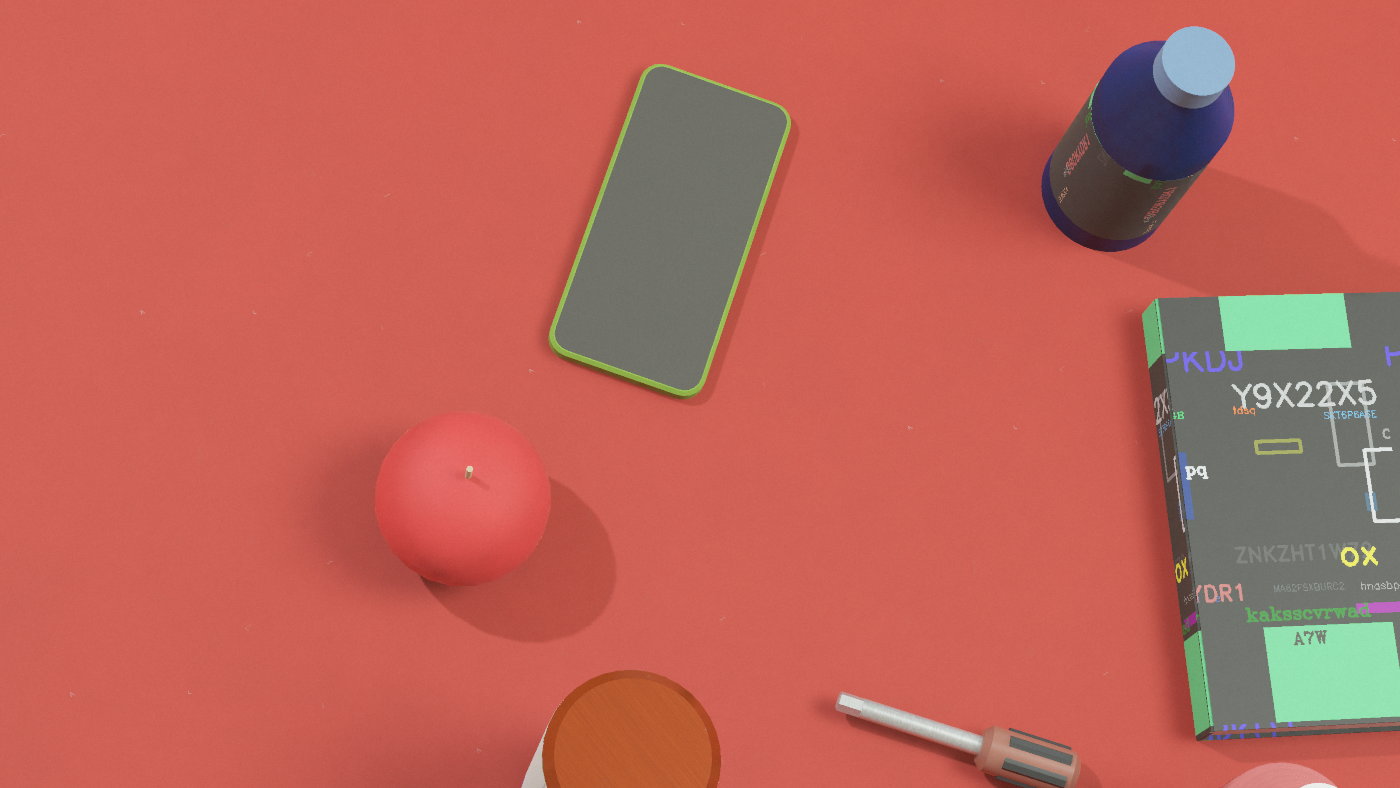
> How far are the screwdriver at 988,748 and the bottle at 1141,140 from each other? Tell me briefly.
About 0.26 meters, straight-line.
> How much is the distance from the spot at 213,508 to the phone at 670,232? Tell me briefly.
0.23 meters
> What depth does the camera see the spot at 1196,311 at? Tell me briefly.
1.26 meters from the camera.
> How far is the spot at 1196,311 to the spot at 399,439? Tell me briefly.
Estimated: 0.35 meters.
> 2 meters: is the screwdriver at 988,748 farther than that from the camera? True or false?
false
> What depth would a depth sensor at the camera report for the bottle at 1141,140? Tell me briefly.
Roughly 1.19 meters from the viewpoint.
